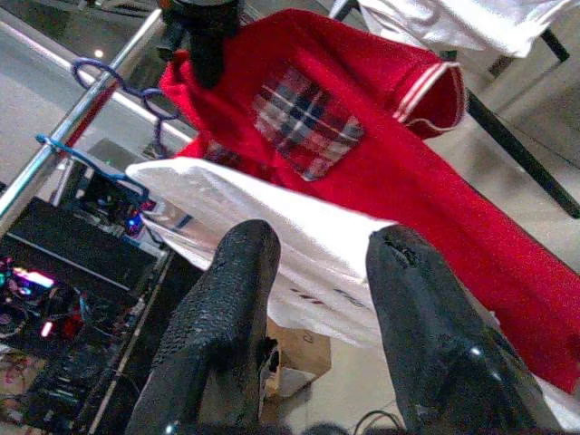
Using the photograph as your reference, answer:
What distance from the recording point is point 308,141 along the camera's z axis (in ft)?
1.230

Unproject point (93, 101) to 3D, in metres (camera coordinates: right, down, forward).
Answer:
(-0.215, -0.126, 0.397)

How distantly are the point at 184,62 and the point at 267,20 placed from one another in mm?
84

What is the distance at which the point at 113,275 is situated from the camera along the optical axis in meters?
1.020

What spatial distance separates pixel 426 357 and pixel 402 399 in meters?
0.015

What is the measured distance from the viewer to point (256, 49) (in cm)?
32.7

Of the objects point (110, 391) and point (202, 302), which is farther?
point (110, 391)

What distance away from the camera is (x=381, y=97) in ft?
1.095

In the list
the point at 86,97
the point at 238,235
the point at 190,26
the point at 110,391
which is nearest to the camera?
the point at 238,235

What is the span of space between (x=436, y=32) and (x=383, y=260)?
604 mm

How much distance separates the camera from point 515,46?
1.670 feet

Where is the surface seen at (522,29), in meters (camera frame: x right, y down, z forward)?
(0.318, -0.257, 0.495)

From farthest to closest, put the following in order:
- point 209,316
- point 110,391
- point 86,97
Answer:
point 110,391 → point 86,97 → point 209,316

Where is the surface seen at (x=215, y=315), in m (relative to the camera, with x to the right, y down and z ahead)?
(-0.013, 0.016, 0.060)

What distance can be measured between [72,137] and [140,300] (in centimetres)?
74.1

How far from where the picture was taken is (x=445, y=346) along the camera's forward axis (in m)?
0.060

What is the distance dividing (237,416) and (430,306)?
39 mm

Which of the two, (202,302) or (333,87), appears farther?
(333,87)

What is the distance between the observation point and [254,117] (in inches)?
14.55

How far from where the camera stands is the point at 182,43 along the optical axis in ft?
1.001

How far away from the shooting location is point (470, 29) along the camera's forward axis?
532mm

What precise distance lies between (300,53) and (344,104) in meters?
0.060

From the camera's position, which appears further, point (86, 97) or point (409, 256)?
point (86, 97)
